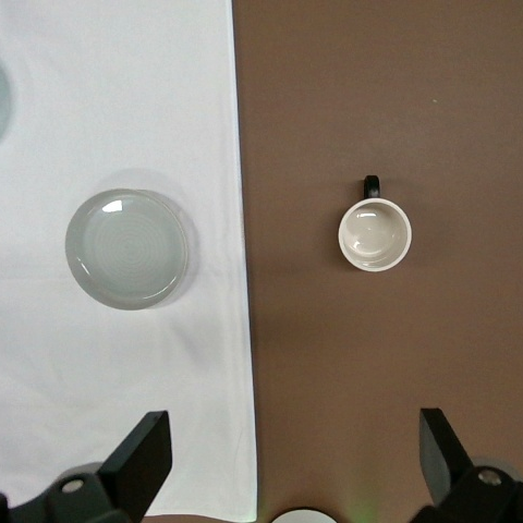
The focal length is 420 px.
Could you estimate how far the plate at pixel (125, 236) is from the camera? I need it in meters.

0.633 m

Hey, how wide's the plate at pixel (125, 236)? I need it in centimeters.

18.0 cm

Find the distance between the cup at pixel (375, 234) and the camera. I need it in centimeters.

62.7 cm

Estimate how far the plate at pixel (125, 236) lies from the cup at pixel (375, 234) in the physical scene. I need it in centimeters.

37.5 cm

